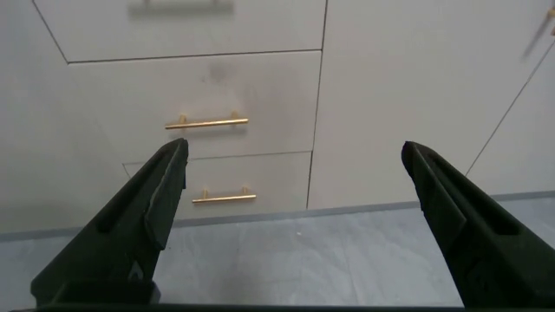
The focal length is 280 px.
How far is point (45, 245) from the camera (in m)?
0.769
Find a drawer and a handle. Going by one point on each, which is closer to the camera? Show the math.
Drawer: pixel (105, 29), depth ≈ 39.6 cm
Handle: pixel (245, 196), depth ≈ 67.4 cm
Compare the depths: 39.6 < 67.4
Closer to the camera: drawer
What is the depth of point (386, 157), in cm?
64.1
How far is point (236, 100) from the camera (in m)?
0.496
